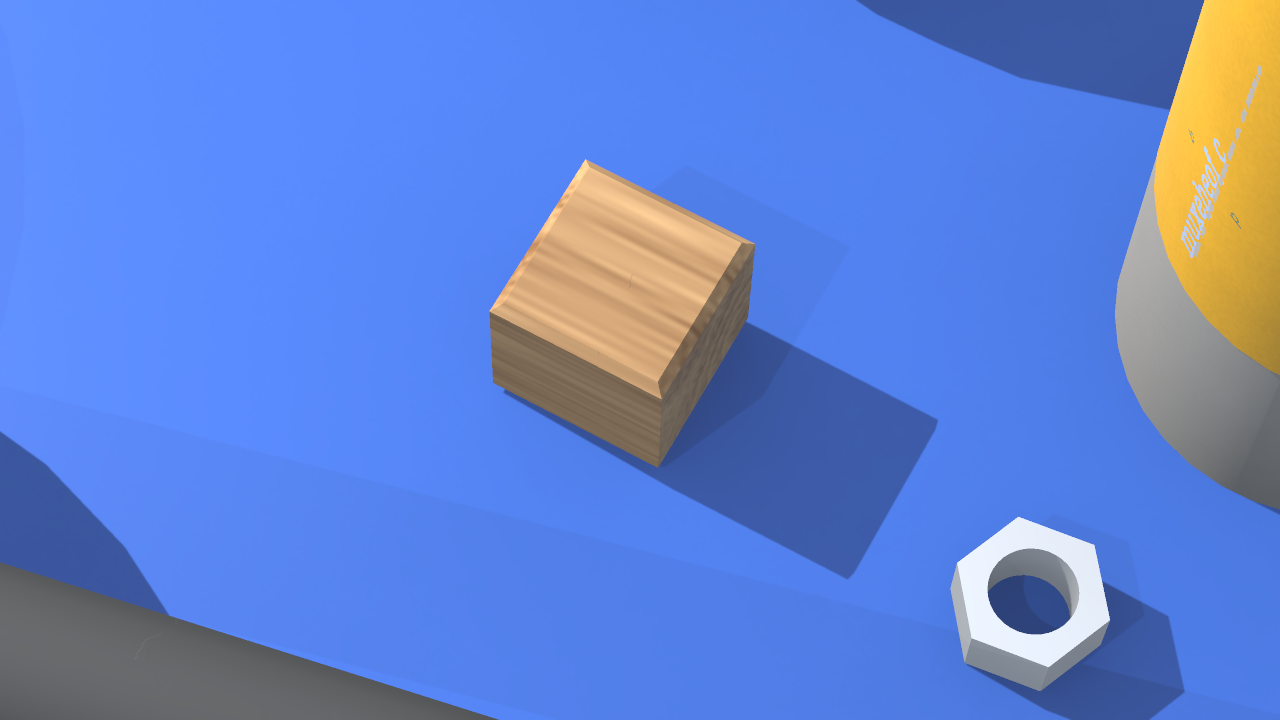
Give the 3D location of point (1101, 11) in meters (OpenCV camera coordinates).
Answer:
(0.069, -0.052, 0.550)

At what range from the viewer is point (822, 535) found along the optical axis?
0.51m

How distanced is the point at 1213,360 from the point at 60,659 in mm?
176

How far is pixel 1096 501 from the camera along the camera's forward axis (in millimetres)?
517

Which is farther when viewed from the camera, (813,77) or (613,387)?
(813,77)

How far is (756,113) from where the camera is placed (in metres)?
0.54

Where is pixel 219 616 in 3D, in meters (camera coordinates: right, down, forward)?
(-0.058, 0.036, 0.507)

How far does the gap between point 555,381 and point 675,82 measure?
0.06 metres

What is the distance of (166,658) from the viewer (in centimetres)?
38.6

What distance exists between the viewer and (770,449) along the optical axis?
519mm

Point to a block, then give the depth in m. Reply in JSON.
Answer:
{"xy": [621, 312], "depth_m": 0.498}

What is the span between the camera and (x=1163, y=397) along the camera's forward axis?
513mm

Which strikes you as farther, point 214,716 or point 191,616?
point 191,616

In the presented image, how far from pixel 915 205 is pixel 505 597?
0.09 metres

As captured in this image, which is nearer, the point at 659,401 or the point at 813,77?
the point at 659,401

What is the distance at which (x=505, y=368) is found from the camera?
51.4 cm

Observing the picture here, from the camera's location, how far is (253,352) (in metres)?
0.52

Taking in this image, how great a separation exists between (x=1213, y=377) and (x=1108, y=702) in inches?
1.88
